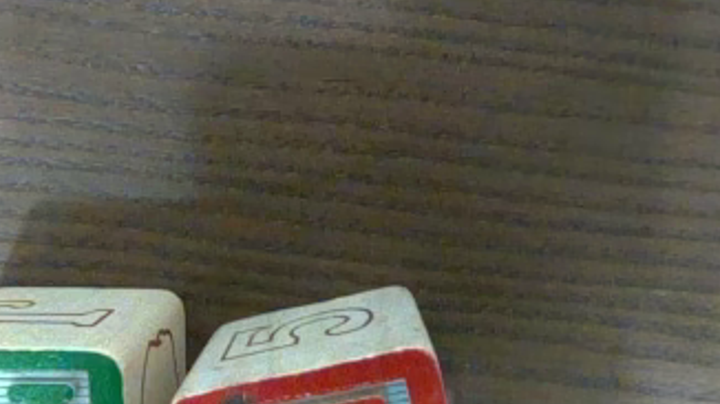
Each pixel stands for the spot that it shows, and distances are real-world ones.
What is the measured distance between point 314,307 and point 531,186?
0.036 m

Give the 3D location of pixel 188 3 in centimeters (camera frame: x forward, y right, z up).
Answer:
(10.2, -2.4, 2.7)

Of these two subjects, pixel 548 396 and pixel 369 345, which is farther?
pixel 548 396

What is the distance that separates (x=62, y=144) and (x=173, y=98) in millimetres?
18

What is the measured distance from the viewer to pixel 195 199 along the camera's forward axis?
105 millimetres

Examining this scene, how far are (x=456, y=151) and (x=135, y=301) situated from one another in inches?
1.96

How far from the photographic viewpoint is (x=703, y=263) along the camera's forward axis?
0.350 ft

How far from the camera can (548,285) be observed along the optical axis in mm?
107

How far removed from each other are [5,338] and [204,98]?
43mm

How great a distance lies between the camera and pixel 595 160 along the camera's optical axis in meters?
0.105

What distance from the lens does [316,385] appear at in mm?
78

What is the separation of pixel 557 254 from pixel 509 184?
1.3 centimetres

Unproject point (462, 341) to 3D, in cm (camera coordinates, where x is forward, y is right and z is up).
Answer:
(10.7, 1.5, -2.1)

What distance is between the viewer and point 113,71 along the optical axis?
0.102m

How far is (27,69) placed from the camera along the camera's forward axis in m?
0.102

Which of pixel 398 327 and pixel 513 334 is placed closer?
pixel 398 327

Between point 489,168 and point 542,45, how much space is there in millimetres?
18

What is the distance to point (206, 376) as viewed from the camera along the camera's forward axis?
0.271 ft

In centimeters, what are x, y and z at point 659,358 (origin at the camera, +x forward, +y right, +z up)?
(10.8, 4.5, -2.4)

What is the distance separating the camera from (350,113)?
4.08 inches
